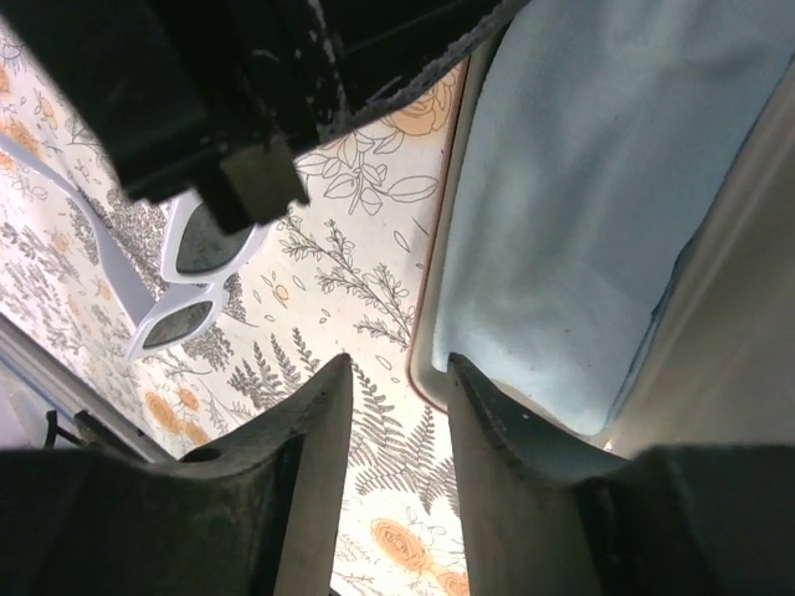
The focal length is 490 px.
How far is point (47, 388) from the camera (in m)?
0.52
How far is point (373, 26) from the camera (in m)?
0.07
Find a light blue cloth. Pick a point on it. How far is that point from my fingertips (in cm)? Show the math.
Where the fingertips would meet: at (396, 366), depth: about 14.9 cm
Light blue cloth: at (619, 106), depth: about 11.9 cm
Ahead = object depth - fingertip depth = 11.9 - 14.9 = -3.0 cm
Right of the fingertips: about 5.5 cm
Down from the fingertips: about -6.8 cm
Distance = sqrt(ahead^2 + right^2 + down^2) = sqrt((-3.0)^2 + 5.5^2 + (-6.8)^2) = 9.2 cm
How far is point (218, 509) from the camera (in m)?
0.05
